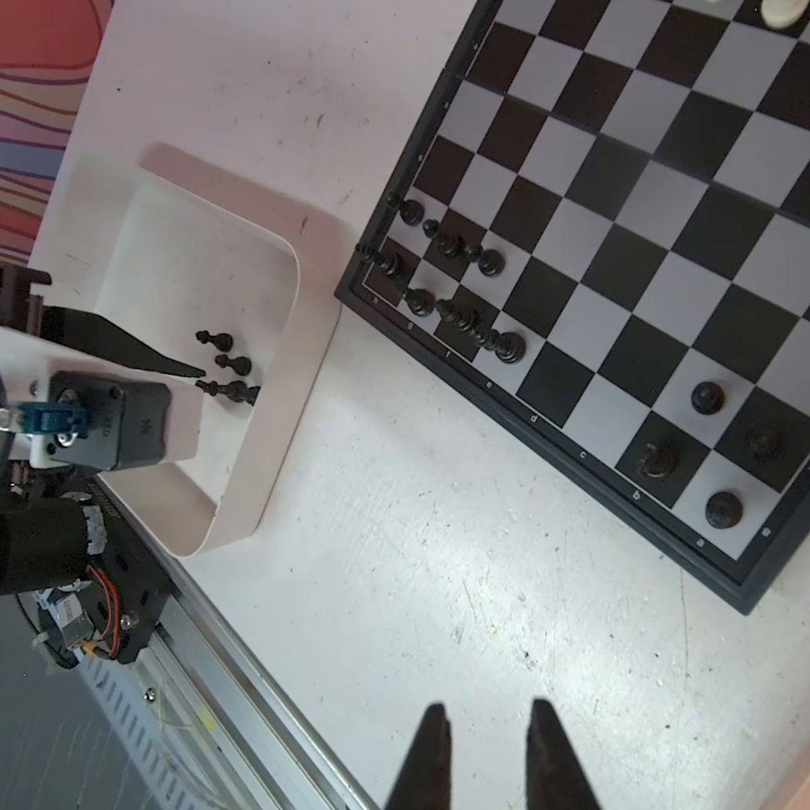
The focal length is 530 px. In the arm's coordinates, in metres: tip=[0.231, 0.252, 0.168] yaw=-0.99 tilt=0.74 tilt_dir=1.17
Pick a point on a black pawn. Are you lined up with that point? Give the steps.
Black pawn: at (723, 510)
Where the gripper would land if it went straight down: (641, 594)
Offset right in the picture: about 0.036 m
Offset up in the picture: about 0.034 m
Picture right, in the arm's axes = (cos(yaw), sin(yaw)) = (cos(-0.99), sin(-0.99)) = (0.549, -0.836)
Picture up, in the arm's axes = (-sin(yaw), cos(yaw)) = (0.836, 0.549)
Move = offset right * picture right + offset up * picture up = 0.036 * (0.549, -0.836) + 0.034 * (0.836, 0.549) = (0.048, -0.011) m
Target = tip + move = (0.231, 0.252) + (0.048, -0.011) = (0.279, 0.241) m
Distance to move = sqrt(0.048^2 + (-0.011)^2) = 0.049 m
Lined up (within 0.02 m)? 0.049 >= 0.02, so no
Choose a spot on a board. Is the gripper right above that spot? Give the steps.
Board: at (755, 210)
Where the gripper would land if it went straight down: (641, 594)
Offset right in the picture: about 0.054 m
Offset up in the picture: about 0.141 m
Picture right, in the arm's axes = (cos(yaw), sin(yaw)) = (cos(-0.99), sin(-0.99)) = (0.549, -0.836)
Picture up, in the arm's axes = (-sin(yaw), cos(yaw)) = (0.836, 0.549)
Move = offset right * picture right + offset up * picture up = 0.054 * (0.549, -0.836) + 0.141 * (0.836, 0.549) = (0.148, 0.032) m
Target = tip + move = (0.231, 0.252) + (0.148, 0.032) = (0.379, 0.284) m
Distance to move = sqrt(0.148^2 + 0.032^2) = 0.151 m
Lined up (within 0.02 m)? 0.151 >= 0.02, so no
